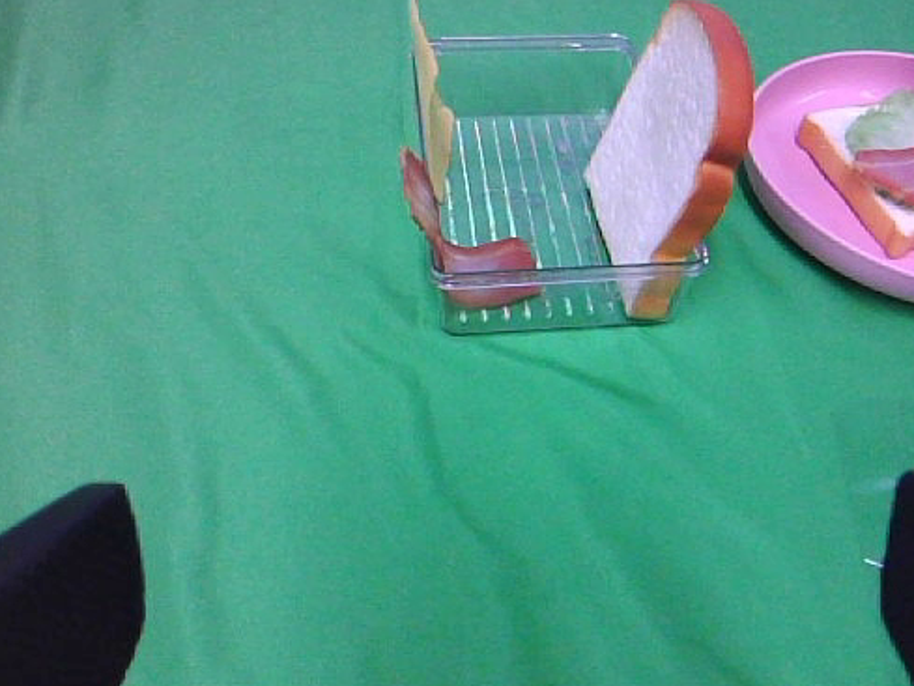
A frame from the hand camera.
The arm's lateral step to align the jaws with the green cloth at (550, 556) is 1.9 cm right.
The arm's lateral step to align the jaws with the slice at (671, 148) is 7.9 cm right.
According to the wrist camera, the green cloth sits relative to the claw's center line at 16.6 cm down.
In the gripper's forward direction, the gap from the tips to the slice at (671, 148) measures 32.5 cm.
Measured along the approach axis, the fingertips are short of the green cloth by 22.3 cm.
